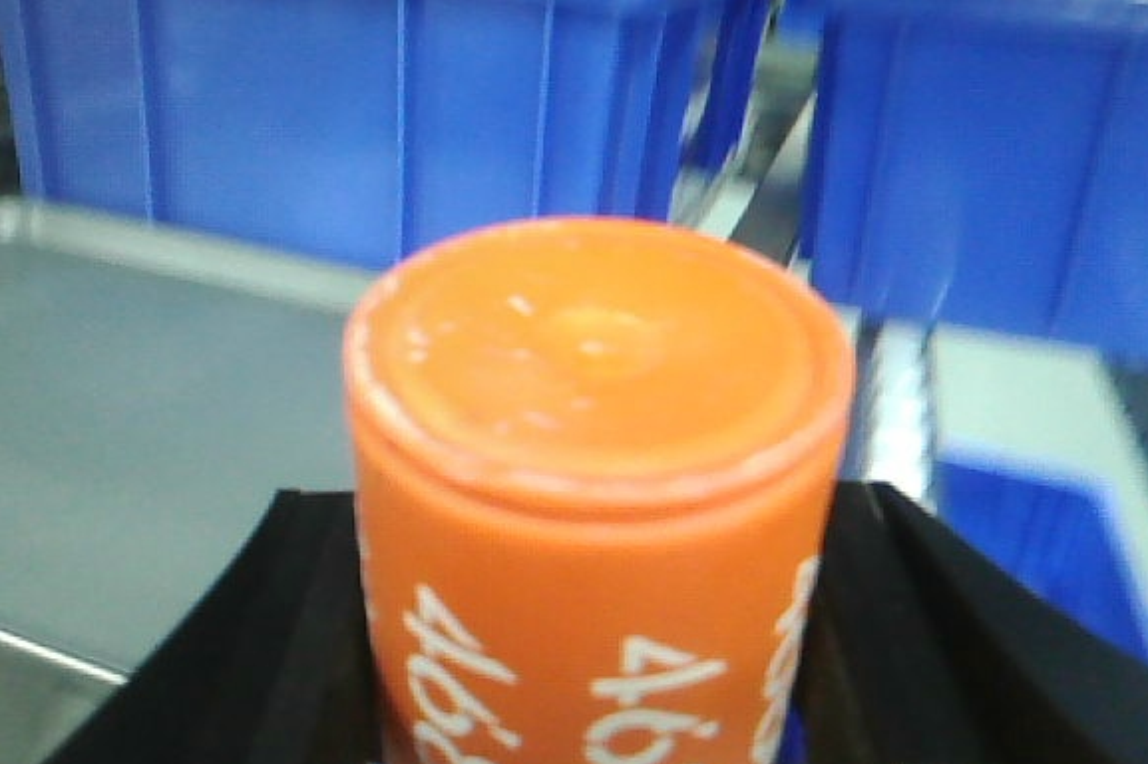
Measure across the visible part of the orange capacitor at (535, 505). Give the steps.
Actual size: about 4.0 cm
Edge pixels: (357, 505), (830, 505)
Size in pixels = 830 - 357 = 473 px
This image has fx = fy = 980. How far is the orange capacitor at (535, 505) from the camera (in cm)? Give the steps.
Distance from the camera = focal length * actual size / size in pixels = 980 * 4.0 / 473 = 8.3 cm
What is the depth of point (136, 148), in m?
0.480
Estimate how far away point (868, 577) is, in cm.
9.0
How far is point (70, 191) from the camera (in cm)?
50.2
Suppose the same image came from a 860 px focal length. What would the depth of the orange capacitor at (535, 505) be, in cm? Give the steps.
Distance from the camera = focal length * actual size / size in pixels = 860 * 4.0 / 473 = 7.3 cm
